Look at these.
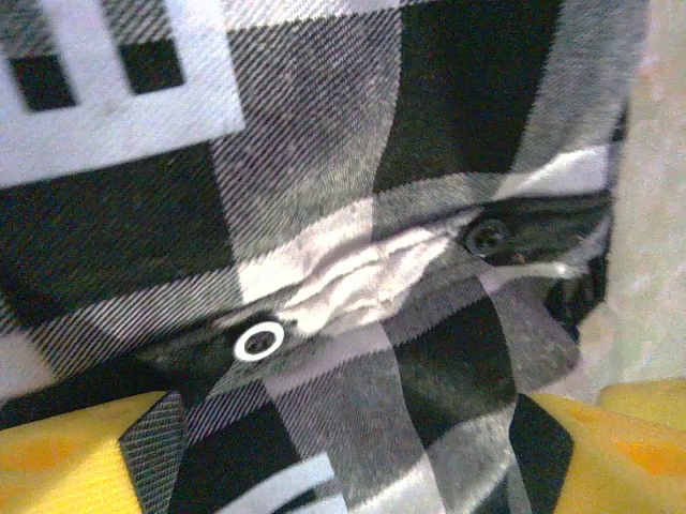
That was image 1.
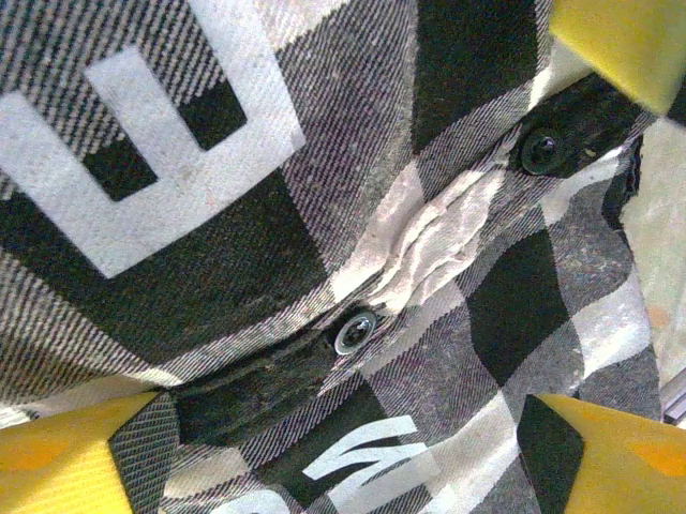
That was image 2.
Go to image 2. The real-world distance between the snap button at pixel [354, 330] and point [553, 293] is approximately 7.6 cm.
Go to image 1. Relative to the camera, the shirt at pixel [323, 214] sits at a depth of 9.4 cm.
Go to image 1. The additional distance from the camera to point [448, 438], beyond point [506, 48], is 3.8 cm.
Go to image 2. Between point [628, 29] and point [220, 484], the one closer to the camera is point [628, 29].
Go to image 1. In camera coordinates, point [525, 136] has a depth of 10.5 cm.
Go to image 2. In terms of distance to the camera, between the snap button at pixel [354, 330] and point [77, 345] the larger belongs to the snap button at pixel [354, 330].
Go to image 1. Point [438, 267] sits 11.7 cm from the camera.
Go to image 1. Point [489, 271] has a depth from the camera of 12.8 cm.
